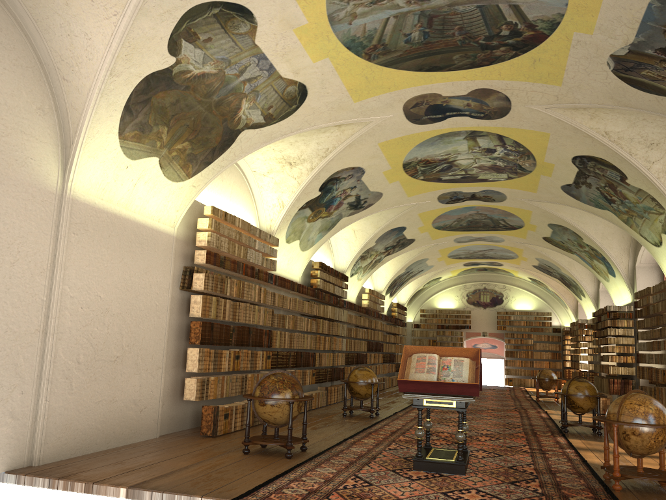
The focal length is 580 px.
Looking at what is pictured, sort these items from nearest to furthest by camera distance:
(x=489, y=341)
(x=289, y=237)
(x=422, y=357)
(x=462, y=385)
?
(x=462, y=385), (x=422, y=357), (x=289, y=237), (x=489, y=341)

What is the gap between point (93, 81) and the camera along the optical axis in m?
8.51

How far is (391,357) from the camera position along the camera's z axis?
33.0 metres

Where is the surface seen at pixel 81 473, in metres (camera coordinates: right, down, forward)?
(-3.49, 2.94, 8.01)

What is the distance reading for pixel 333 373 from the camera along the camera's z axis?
2131 cm

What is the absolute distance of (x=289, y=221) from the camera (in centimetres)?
1657

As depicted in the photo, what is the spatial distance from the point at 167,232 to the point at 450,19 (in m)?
6.67

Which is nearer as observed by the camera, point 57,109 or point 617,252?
point 57,109

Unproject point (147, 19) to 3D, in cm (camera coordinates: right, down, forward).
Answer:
(-262, -343, 818)

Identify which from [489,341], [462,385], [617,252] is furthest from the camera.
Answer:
[489,341]

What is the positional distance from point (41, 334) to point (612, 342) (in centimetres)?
1862

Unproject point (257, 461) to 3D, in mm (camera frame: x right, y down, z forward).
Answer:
(-1218, 3245, 9347)

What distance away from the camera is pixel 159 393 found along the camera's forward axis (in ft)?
37.3

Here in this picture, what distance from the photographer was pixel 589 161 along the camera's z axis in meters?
14.6

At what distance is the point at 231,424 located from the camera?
12.2 meters

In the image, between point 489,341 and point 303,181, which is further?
point 489,341

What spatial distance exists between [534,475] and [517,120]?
8.19m

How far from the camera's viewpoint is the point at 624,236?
2030cm

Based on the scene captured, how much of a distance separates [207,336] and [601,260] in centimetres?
1633

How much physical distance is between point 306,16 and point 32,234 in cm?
543

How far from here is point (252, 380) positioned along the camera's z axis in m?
14.2

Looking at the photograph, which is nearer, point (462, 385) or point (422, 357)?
point (462, 385)

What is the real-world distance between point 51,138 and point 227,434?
6721 millimetres
